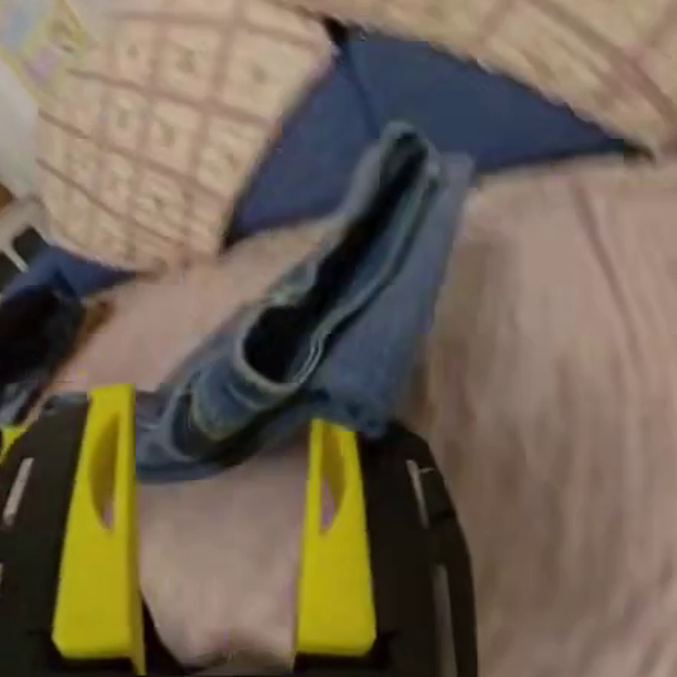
[request] Does the camera see the spot at pixel [246, 618] at a greater distance than the spot at pixel [69, 311]?
[A] No
[B] Yes
[reply] A
[request] Need depth of the spot at pixel [522, 581] from the camera.
[A] 17cm
[B] 10cm
[C] 49cm
[D] 28cm
[reply] D
[request] Let me know the depth of the spot at pixel [14, 119].
[A] 89cm
[B] 170cm
[reply] B
[request] how much further back is the spot at pixel [87, 99] compared to the spot at pixel [478, 465]
[A] 45cm
[B] 107cm
[C] 70cm
[reply] C
[request] camera to the spot at pixel [11, 357] distance pls
[A] 51cm
[B] 95cm
[reply] B
[request] Estimate the distance that separates the spot at pixel [14, 119] and the spot at pixel [11, 357].
[A] 165cm
[B] 38cm
[C] 79cm
[reply] A
[request] For the log: distance between the spot at pixel [87, 99] and the spot at pixel [478, 465]?
[A] 142cm
[B] 294cm
[C] 611cm
[D] 68cm
[reply] A
